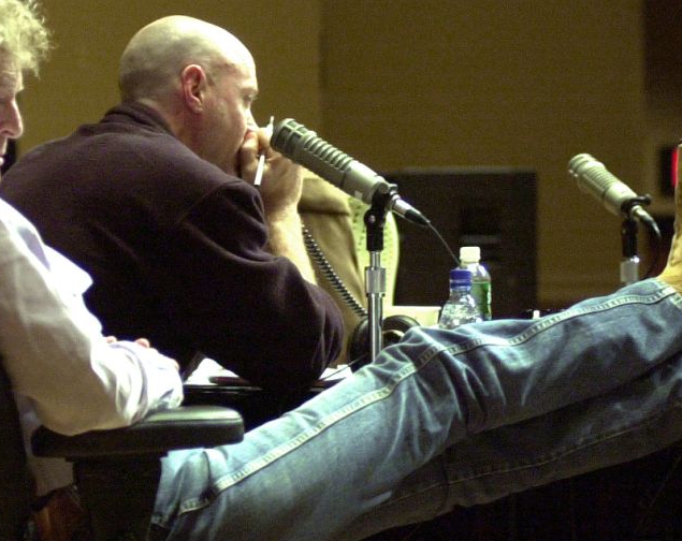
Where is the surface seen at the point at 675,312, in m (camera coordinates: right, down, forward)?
(0.39, 0.05, 3.60)

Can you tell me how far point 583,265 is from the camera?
10708 mm

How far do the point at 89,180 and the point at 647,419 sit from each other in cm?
92

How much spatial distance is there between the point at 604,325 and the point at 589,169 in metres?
1.06

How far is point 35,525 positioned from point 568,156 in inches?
307

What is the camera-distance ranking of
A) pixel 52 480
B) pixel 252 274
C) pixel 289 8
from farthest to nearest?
pixel 289 8
pixel 252 274
pixel 52 480

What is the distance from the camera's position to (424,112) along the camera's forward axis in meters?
10.6

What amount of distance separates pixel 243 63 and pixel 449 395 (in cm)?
159

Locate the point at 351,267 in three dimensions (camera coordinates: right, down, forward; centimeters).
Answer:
(2, -1, 604)

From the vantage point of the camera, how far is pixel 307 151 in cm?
418

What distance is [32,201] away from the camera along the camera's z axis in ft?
13.6

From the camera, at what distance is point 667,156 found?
12043 mm

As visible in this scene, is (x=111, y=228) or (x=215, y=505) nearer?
(x=215, y=505)

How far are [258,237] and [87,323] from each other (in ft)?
3.71

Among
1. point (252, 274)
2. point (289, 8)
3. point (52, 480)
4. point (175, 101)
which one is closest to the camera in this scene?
point (52, 480)

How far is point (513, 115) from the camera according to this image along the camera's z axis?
417 inches

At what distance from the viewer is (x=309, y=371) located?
13.1 ft

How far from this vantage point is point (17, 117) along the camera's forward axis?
342 centimetres

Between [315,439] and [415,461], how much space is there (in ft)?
0.58

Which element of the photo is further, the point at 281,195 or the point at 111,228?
the point at 281,195

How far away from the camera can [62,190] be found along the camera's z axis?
4.12 metres

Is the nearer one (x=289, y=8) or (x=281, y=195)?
(x=281, y=195)

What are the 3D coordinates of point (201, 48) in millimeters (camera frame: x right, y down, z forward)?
(-218, -347, 4861)
